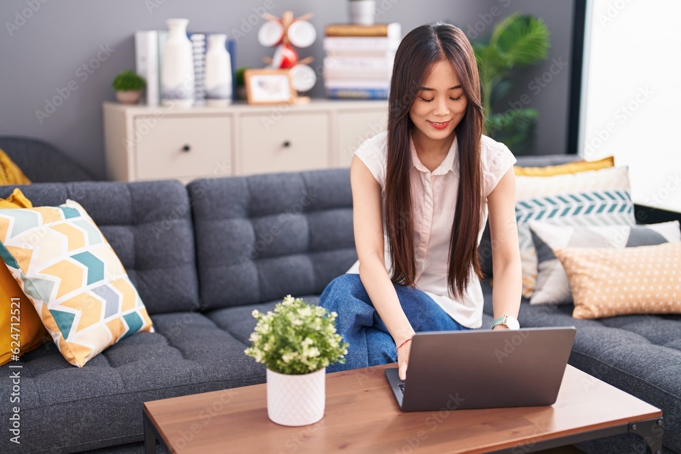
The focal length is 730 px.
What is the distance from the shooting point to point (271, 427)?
4.36 ft

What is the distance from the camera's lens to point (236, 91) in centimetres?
357

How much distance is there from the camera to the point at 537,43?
12.5 feet

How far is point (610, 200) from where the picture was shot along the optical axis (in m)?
2.58

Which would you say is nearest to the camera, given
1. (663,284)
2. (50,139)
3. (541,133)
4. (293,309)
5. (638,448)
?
(293,309)

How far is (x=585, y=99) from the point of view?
12.5 ft

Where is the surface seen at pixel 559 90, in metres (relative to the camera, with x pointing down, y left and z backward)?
(-0.73, -1.18, -3.92)

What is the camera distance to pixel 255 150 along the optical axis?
334 cm

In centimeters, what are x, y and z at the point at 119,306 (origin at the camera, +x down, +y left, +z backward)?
(22, 61, -201)

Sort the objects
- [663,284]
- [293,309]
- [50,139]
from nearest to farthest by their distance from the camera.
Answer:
[293,309] < [663,284] < [50,139]

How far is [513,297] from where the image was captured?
5.77ft

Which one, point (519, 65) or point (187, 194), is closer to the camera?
point (187, 194)

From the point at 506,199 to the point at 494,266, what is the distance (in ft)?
0.58

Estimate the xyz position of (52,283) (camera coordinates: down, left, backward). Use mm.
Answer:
(145, 741, -1871)

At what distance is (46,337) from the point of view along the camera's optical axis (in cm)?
198

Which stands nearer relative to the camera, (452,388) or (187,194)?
(452,388)

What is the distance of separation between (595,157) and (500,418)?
2632mm

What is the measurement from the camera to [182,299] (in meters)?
2.34

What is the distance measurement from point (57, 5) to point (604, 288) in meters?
2.59

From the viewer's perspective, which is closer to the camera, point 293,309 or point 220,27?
point 293,309

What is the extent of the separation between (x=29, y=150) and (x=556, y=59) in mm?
2681

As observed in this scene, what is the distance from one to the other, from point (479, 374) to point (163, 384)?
0.85 m

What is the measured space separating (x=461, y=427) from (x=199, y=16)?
2.74 metres
